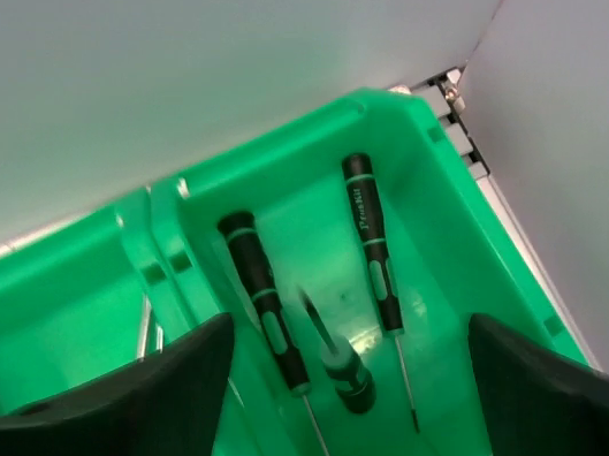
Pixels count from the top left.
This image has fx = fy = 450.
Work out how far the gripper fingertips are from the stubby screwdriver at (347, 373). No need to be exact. 7 cm.
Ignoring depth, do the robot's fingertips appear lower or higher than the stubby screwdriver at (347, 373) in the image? Higher.
